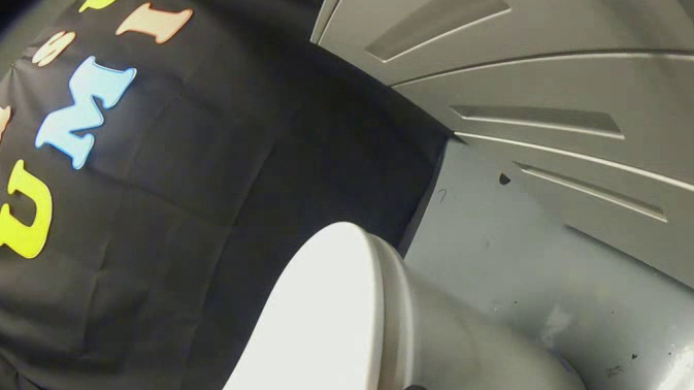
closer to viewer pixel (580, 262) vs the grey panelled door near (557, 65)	the grey panelled door near (557, 65)
